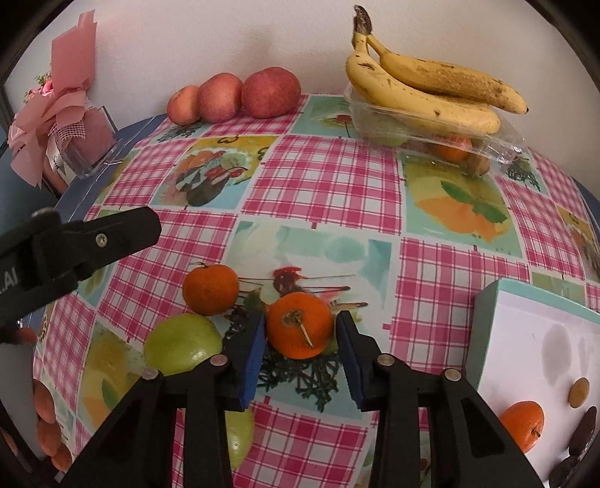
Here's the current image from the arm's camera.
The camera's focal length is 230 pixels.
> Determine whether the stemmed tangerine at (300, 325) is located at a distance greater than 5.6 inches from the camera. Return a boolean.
false
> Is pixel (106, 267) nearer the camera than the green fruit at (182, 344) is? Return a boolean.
false
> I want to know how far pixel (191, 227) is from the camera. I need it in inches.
~7.2 inches
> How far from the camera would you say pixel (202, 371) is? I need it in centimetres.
~6.8 centimetres
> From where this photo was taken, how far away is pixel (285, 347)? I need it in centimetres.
~10.6 centimetres
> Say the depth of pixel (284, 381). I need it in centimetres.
~12.1 centimetres
